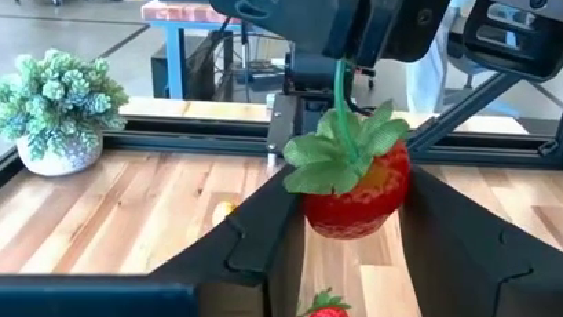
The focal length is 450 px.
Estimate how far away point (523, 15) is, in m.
0.164
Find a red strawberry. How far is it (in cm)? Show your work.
Pixel: (355, 195)
Opposite edges: (319, 124), (390, 215)
Size in the image = √((390 − 319)² + (215 − 124)²) = 115 px
Physical size ≈ 2.7 cm
Depth = focal length × physical size ÷ size in the image = 450 × 2.7 ÷ 115 = 10.6 cm
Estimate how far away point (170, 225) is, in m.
0.482
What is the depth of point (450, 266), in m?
0.074
